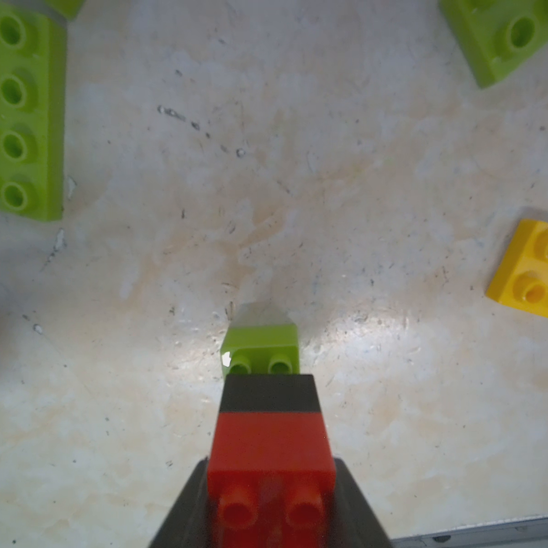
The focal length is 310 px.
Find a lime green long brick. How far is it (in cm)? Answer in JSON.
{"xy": [262, 350], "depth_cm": 11.8}
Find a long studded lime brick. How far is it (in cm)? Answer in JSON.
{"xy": [9, 42], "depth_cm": 10.1}
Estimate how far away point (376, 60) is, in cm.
10.9
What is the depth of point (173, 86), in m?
0.113
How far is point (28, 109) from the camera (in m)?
0.107
